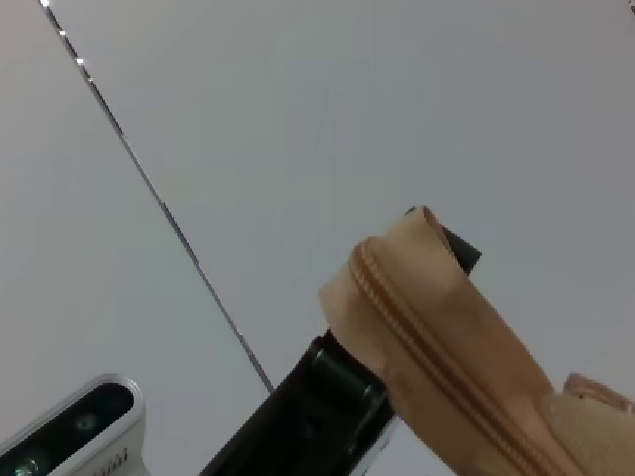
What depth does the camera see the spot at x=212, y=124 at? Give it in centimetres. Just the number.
67.7
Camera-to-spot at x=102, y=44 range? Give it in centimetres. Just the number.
66.2
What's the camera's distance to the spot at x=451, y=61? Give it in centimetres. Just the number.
69.5
